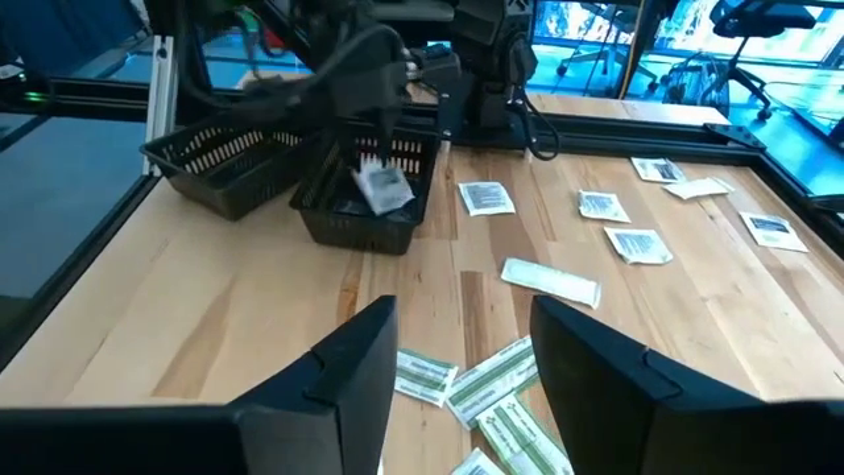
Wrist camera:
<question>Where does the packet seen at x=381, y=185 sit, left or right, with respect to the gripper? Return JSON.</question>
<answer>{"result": "left"}</answer>
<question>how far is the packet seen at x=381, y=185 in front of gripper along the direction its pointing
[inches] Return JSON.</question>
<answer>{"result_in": 13.1}</answer>
